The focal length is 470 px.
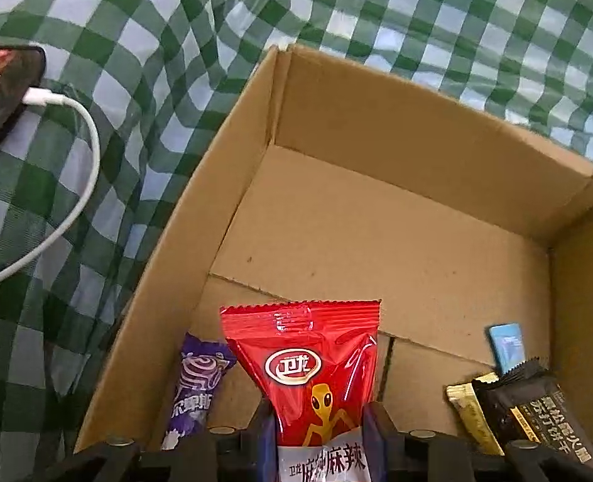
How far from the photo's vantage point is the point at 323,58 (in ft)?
1.00

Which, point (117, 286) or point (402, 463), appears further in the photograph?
point (117, 286)

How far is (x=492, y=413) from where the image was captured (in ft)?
0.58

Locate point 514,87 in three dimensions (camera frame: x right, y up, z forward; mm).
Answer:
(257, 193, 501)

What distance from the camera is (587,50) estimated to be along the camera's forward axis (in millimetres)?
487

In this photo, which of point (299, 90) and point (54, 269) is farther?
point (299, 90)

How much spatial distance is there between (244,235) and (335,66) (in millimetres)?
135

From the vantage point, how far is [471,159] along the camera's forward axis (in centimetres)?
33.5

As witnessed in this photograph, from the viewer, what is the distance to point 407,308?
326 millimetres

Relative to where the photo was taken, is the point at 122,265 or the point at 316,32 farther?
the point at 316,32

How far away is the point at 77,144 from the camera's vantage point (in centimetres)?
25.6

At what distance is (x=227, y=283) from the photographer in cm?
31.4

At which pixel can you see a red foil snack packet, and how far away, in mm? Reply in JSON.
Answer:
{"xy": [316, 413], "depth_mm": 143}

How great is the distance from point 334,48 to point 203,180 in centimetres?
35.2

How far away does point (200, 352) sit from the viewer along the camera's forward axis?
271mm

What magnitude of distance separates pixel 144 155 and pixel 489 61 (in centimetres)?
42.2

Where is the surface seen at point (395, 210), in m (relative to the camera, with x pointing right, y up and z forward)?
(0.079, 0.025, 0.369)

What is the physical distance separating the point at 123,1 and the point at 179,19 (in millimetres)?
63
